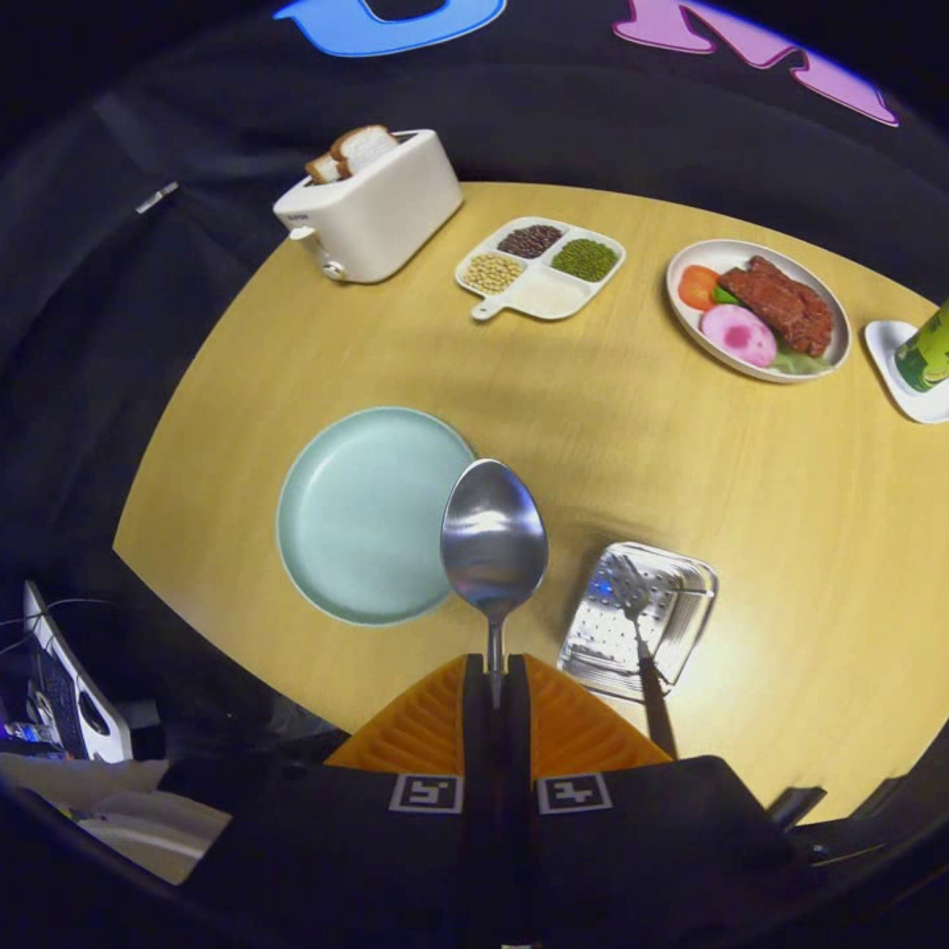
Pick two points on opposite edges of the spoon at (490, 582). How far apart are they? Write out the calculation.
Actual size ≈ 3.3 cm
Edges: (458, 594), (546, 562)
Size in the image = √((546 − 458)² + (594 − 562)²) = 94 px
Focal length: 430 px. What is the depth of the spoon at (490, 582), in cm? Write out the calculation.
Depth = focal length × actual size ÷ size in the image = 430 × 3.3 ÷ 94 = 15.1 cm
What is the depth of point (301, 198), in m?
0.33
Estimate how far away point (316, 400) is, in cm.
43.1
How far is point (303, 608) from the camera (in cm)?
36.4
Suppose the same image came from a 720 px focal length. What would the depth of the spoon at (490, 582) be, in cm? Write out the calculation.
Depth = focal length × actual size ÷ size in the image = 720 × 3.3 ÷ 94 = 25.3 cm
